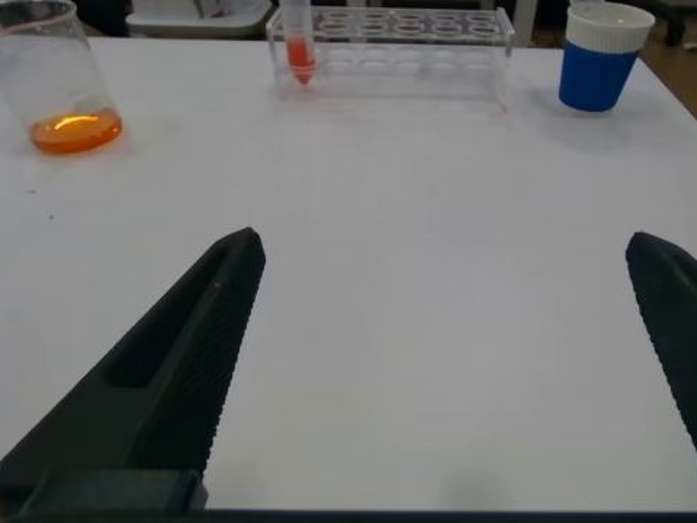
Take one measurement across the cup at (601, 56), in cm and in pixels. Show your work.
Physical span ≈ 6.5 cm
Endpoints: (563, 52), (634, 60)
Span in pixels = sqrt((634 - 563)^2 + (60 - 52)^2) = 71 px
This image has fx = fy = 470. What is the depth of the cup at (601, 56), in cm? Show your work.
Depth = focal length * physical span / span in pixels = 470 * 6.5 / 71 = 43.0 cm
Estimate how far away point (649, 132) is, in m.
0.461
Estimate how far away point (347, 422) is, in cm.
24.0
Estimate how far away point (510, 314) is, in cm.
29.3
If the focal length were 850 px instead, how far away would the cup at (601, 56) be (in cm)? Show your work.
Depth = focal length * physical span / span in pixels = 850 * 6.5 / 71 = 77.8 cm
